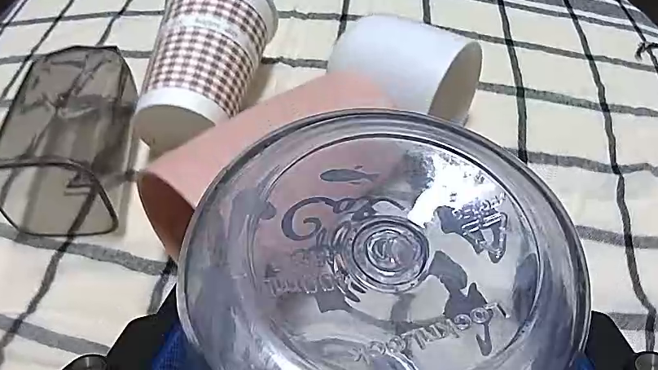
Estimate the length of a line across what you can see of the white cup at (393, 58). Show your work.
Actual size ≈ 7.6 cm
Opposite edges: (338, 40), (476, 86)
Size in pixels = √((476 - 338)² + (86 - 40)²) = 145 px
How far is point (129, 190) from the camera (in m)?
0.246
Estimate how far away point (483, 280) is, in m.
0.084
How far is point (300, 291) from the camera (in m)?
0.082
